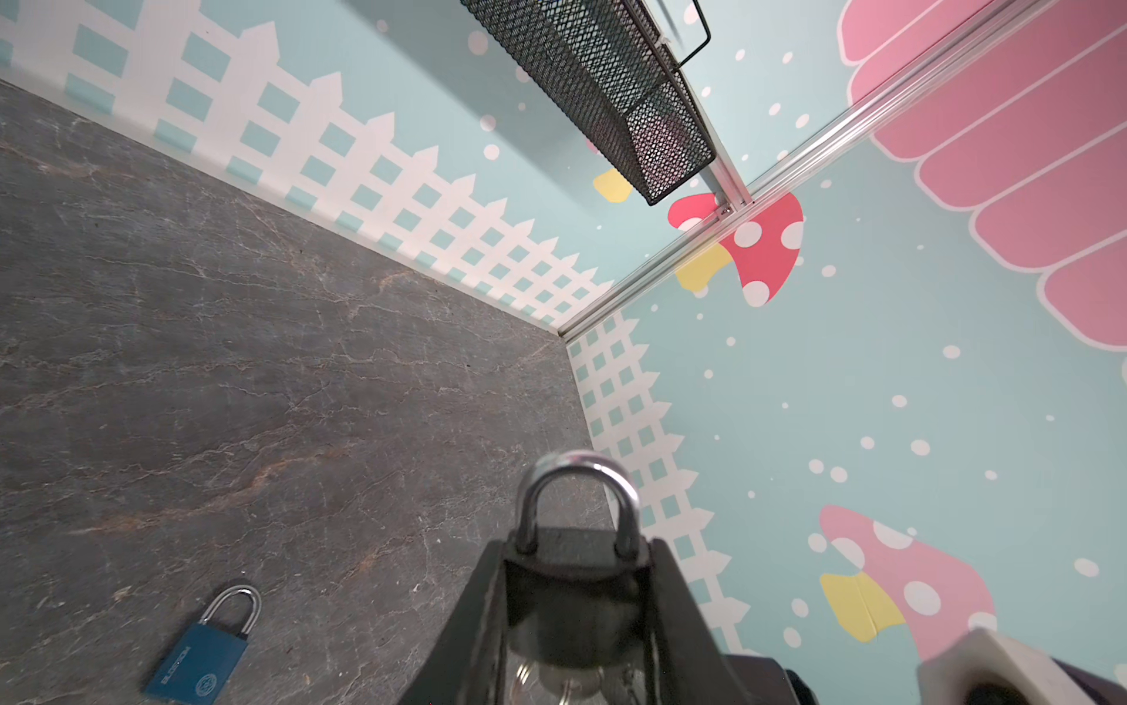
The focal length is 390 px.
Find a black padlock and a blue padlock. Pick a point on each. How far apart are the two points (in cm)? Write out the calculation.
Black padlock: pixel (573, 592), depth ≈ 8.2 cm
Blue padlock: pixel (201, 653), depth ≈ 25.1 cm
Difference across the image ≈ 27.3 cm
Depth difference = 25.1 - 8.2 = 16.9 cm
Straight-line distance = √(difference across the image² + depth difference²) = √(27.3² + 16.9²) = 32.1 cm
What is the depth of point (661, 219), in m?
0.721
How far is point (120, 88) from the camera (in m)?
0.382
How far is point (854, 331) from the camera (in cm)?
57.0
